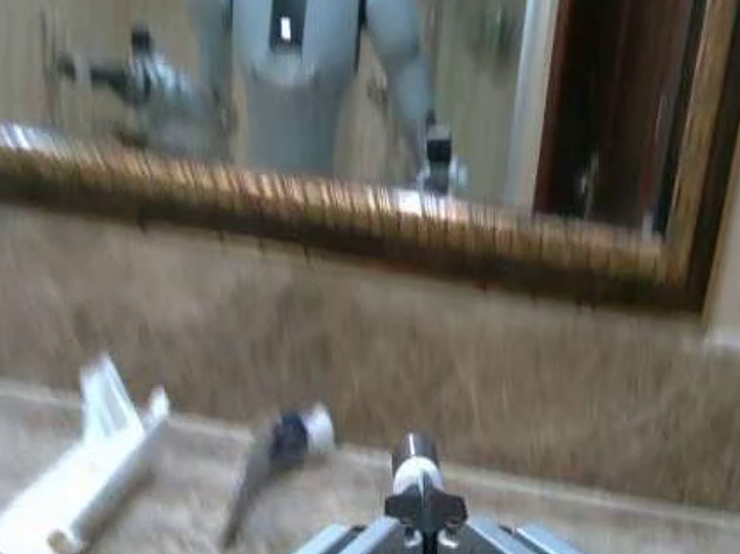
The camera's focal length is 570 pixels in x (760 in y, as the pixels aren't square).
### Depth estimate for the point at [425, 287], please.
48.7 cm

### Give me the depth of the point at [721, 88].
43.2 cm

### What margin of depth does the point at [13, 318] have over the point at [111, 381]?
7.6 cm

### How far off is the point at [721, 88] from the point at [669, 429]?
21.3 cm

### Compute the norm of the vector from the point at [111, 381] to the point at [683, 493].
48.9 cm

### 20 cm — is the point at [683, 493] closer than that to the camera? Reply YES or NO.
NO

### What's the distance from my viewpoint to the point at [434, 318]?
48.9 cm

